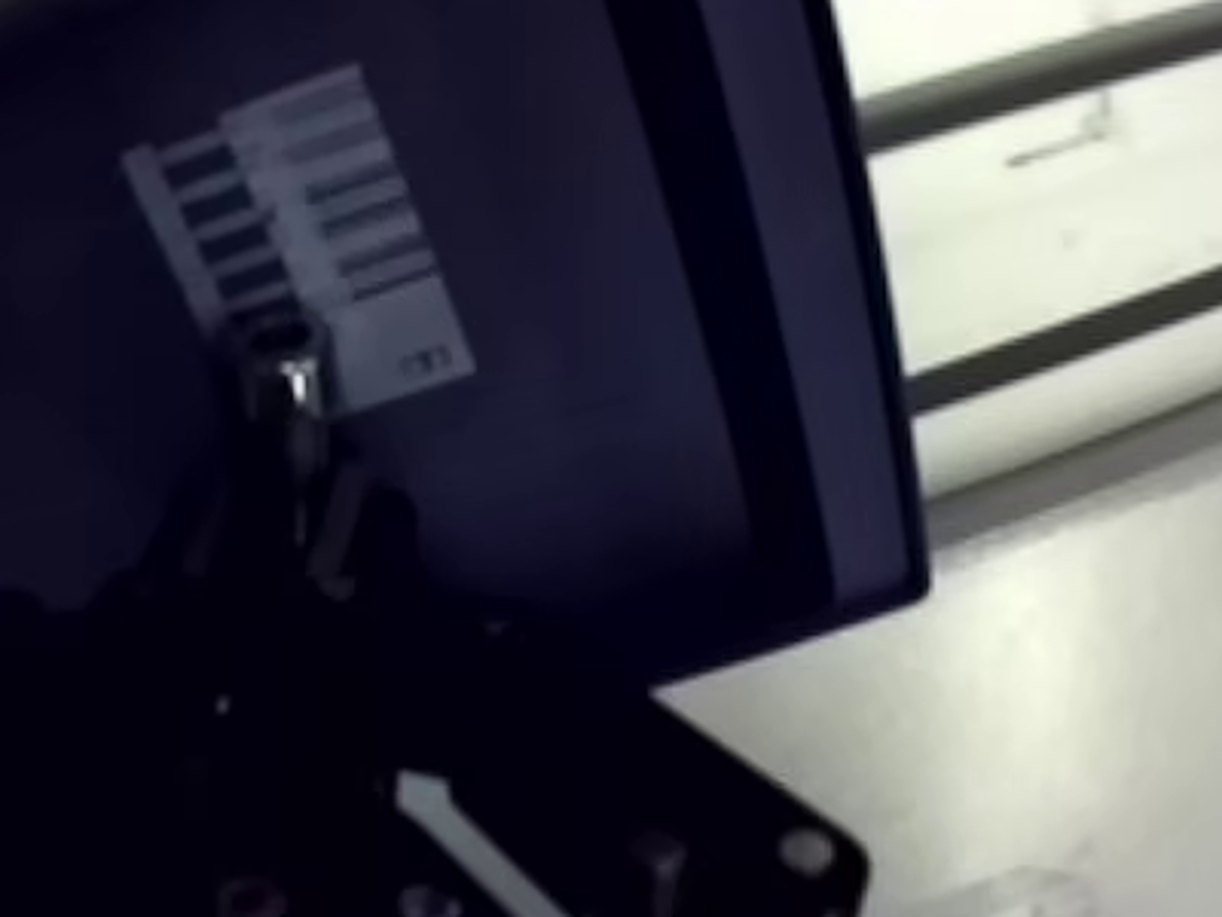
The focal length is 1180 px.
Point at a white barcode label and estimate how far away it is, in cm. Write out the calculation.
Pixel: (279, 209)
Edge pixels: (191, 303), (415, 215)
Apparent size = √((415 - 191)² + (303 - 215)²) = 241 px
Real size ≈ 3.5 cm
Distance = focal length × real size / apparent size = 1180 × 3.5 / 241 = 17.1 cm
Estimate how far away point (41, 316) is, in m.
0.165
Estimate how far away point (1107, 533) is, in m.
0.198
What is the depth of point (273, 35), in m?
0.147
